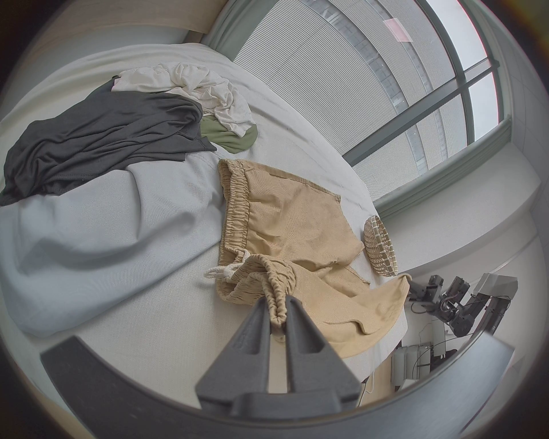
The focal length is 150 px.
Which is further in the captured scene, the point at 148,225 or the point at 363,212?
the point at 363,212

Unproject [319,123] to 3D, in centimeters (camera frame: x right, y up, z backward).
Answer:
(39.5, 83.4, -111.3)

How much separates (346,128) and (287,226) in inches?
53.55

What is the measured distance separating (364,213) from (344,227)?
0.431 meters

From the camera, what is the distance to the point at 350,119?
1057mm

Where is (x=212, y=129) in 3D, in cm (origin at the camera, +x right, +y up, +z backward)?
(-12.0, 17.5, -24.7)

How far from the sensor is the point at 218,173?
8.10 inches

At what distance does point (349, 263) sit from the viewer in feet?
1.204

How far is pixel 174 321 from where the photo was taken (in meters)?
0.114

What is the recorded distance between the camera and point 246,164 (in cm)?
22.1

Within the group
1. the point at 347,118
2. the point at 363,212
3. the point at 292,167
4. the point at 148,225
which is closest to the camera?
the point at 148,225

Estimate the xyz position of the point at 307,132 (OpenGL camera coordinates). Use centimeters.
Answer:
(17.7, 46.4, -70.6)

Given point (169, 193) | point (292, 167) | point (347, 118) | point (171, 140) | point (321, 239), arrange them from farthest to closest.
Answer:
point (347, 118) → point (292, 167) → point (321, 239) → point (171, 140) → point (169, 193)

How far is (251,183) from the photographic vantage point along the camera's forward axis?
207 millimetres

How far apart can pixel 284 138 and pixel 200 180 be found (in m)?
0.395

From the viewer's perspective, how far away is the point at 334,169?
0.735 meters

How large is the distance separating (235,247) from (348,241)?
36.3cm

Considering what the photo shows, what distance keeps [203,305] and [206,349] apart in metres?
0.049

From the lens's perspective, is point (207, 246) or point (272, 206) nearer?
point (207, 246)

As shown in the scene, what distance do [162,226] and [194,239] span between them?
4.4cm

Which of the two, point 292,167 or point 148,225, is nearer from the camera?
point 148,225

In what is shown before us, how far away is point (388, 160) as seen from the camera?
1.207m

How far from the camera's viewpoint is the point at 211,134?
0.246m
